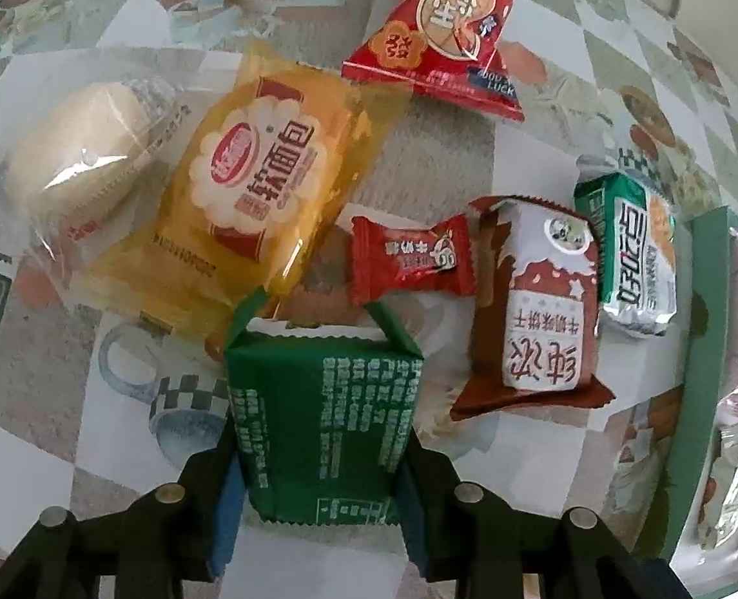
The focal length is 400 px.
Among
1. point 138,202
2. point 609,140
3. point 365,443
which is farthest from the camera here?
point 609,140

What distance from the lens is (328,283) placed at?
135mm

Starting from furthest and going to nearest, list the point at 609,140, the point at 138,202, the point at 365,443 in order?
the point at 609,140
the point at 138,202
the point at 365,443

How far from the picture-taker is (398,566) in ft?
0.408

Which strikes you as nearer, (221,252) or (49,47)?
(221,252)

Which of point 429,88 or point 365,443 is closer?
point 365,443

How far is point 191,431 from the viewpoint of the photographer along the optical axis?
0.119 metres

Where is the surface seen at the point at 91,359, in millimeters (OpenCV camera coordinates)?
(-98, 21, 115)

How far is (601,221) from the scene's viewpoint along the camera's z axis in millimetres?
137

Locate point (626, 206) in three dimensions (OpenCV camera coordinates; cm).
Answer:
(10.6, -3.8, 13.3)

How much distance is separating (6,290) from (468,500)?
178 millimetres

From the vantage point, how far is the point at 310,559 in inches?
4.69

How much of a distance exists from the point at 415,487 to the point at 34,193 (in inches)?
5.11

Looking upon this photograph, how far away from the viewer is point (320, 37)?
0.151 m

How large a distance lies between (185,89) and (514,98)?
0.137 metres

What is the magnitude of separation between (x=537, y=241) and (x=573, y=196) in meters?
0.053

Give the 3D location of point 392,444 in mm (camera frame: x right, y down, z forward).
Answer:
(6, 35, 91)

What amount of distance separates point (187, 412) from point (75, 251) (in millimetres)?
76

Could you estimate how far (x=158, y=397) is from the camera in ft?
0.388

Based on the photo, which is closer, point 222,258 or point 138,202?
point 222,258

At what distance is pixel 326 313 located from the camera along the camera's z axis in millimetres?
133

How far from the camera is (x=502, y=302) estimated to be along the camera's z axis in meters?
0.124

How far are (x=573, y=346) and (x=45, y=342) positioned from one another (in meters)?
0.191
